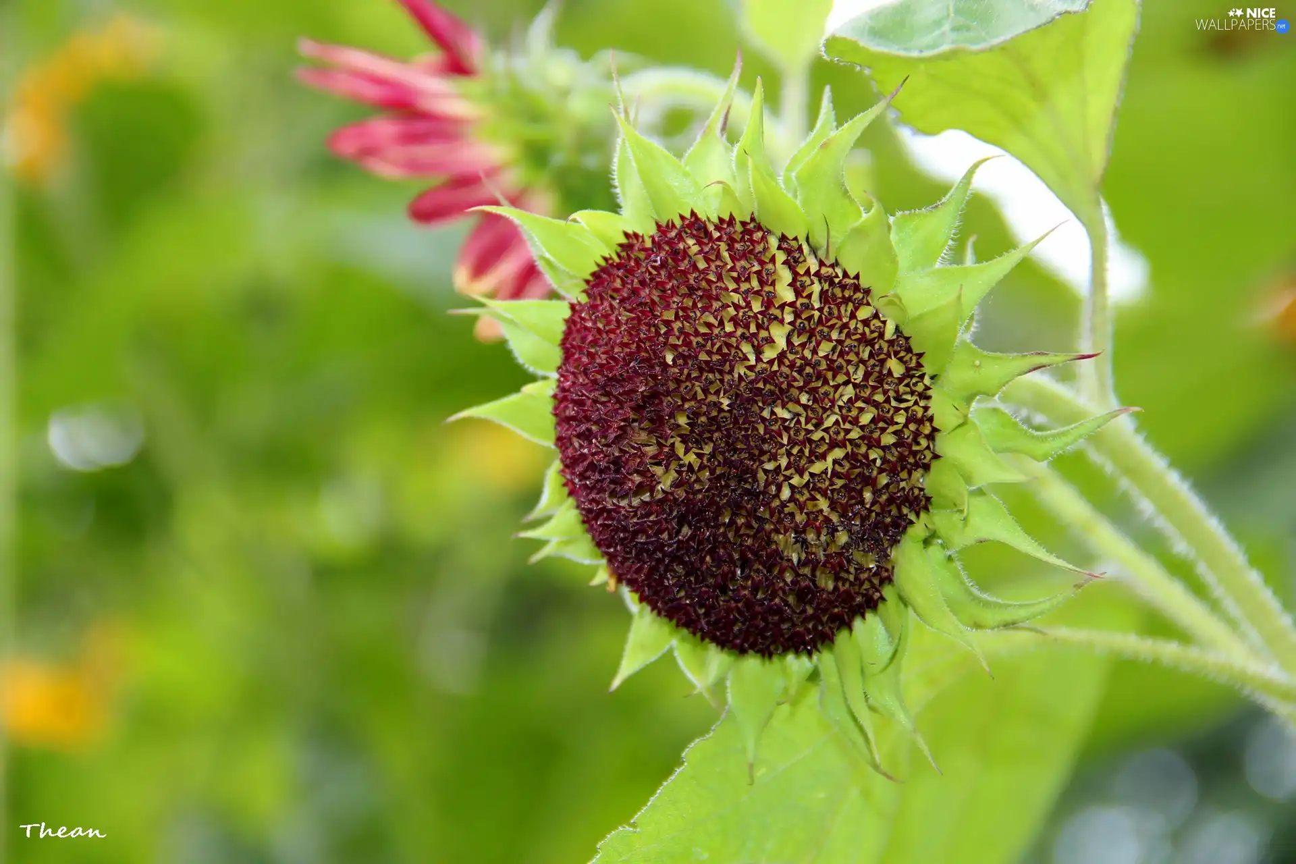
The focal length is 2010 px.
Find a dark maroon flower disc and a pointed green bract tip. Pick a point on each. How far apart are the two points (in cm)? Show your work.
Dark maroon flower disc: at (742, 434), depth ≈ 31.6 cm
Pointed green bract tip: at (557, 239), depth ≈ 34.0 cm
Offset in the image plane ≈ 4.5 cm
Depth offset = 34.0 − 31.6 = 2.4 cm
Distance = √(offset in the image plane² + depth offset²) = √(4.5² + 2.4²) = 5.1 cm
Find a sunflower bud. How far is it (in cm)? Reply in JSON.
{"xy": [773, 418], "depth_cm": 31.5}
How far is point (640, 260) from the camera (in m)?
0.328
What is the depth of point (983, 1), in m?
0.305
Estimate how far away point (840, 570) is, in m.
0.321
